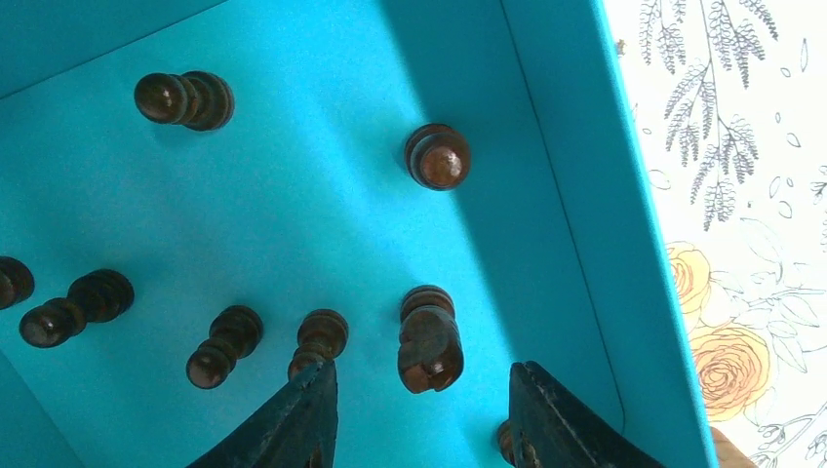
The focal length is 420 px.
Question: Measure the sideways offset of the pawn located at (187, 99) from the jaws. Report lengths in inches. Leave out the unit. Count right as positive.
Answer: -2.2

Question: Along the approach vector, what's the offset from the TCP to the pawn located at (187, 99), in inches? Leave out the unit.
Answer: 1.1

